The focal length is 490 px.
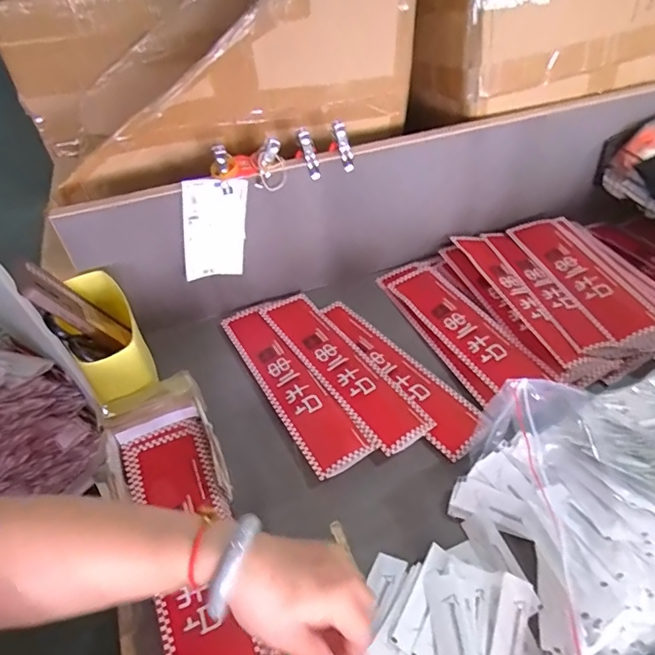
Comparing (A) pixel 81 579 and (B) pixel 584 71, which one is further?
(B) pixel 584 71

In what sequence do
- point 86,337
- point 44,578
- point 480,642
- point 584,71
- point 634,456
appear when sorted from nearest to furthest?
point 44,578 → point 480,642 → point 634,456 → point 86,337 → point 584,71

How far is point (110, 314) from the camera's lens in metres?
0.61

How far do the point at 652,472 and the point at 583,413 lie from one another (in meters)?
0.07

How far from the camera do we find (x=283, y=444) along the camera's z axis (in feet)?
1.80

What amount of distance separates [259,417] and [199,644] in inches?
8.98

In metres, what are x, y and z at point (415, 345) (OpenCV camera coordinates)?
(0.116, 0.024, 0.642)

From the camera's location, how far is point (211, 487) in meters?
0.49

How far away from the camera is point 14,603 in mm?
317

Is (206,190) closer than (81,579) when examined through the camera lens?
No

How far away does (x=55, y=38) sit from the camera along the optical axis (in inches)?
32.86

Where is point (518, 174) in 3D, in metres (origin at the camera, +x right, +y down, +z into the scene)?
(0.277, -0.222, 0.704)

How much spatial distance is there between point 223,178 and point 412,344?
1.033 feet

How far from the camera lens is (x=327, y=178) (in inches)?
23.94

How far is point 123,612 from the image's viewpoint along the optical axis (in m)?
0.43

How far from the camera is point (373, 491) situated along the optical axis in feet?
1.66

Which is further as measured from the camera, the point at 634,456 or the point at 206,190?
the point at 206,190

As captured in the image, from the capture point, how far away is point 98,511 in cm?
34.1

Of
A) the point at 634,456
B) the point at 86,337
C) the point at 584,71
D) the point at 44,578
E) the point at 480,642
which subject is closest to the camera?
the point at 44,578

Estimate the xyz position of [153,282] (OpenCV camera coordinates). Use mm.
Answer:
(-218, -57, 609)

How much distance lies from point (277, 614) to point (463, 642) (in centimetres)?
17.1

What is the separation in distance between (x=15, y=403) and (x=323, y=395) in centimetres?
77.2

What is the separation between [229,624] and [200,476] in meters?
0.15
